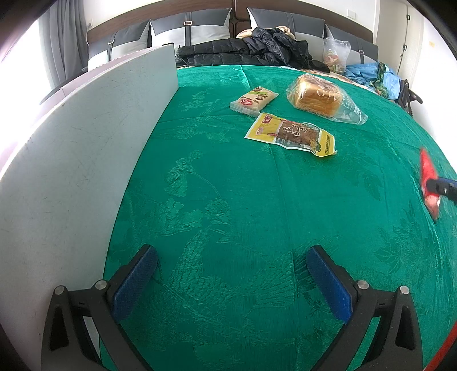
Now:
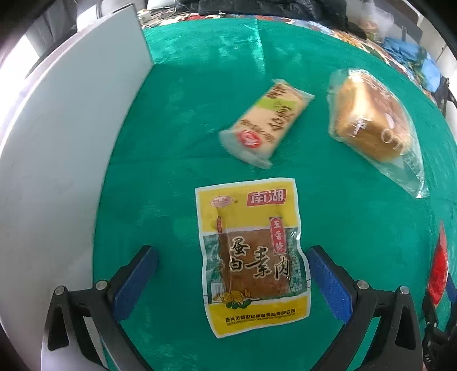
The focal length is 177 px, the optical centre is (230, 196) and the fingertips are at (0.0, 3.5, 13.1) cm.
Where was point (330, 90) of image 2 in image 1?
[288, 89]
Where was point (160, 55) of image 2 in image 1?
[182, 83]
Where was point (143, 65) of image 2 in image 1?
[175, 84]
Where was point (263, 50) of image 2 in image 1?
[247, 79]
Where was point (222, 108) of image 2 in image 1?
[228, 99]
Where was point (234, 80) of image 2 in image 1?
[232, 91]
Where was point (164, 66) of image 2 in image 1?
[187, 87]
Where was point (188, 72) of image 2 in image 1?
[204, 89]
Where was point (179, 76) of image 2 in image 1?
[199, 90]
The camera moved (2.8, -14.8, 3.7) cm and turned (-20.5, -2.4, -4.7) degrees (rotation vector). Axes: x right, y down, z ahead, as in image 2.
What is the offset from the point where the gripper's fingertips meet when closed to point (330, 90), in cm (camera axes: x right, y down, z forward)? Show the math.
Same point in image 1: (288, 89)
Lens distortion: too large to triangulate
Depth by eye ≈ 14.9 cm
Right of the camera ≈ 11.2 cm
Down from the camera ≈ -11.9 cm
From the fingertips = (right, down, depth) − fingertips = (11.2, -11.9, 14.9) − (0.0, 3.5, 13.1) = (11.2, -15.4, 1.8) cm
Between the fingers? no
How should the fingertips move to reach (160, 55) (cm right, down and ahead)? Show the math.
Same point in image 1: (182, 83)
Lens distortion: large, but it has little effect on this depth
Corrected for the turn = (182, 83) rotated by (20.5, 2.4, 4.7) degrees = (189, -42)
Shift in y = -42 − 55 = -97 px
Pixels from centre = -42 − 196 = -238 px
Depth = (focal length × move down − pixels from centre × move ahead) / shift = (177 × (-14.8) − (-238) × 3.7) / (-97) = (-2619.6 − (-880.6)) / (-97) = -1739 / (-97) = 17.9 cm
Right of the camera ≈ -10.2 cm
Down from the camera ≈ -20.3 cm
From the fingertips = (right, down, depth) − fingertips = (-10.2, -20.3, 17.9) − (0.0, 3.5, 13.1) = (-10.2, -23.8, 4.8) cm
Between the fingers? no
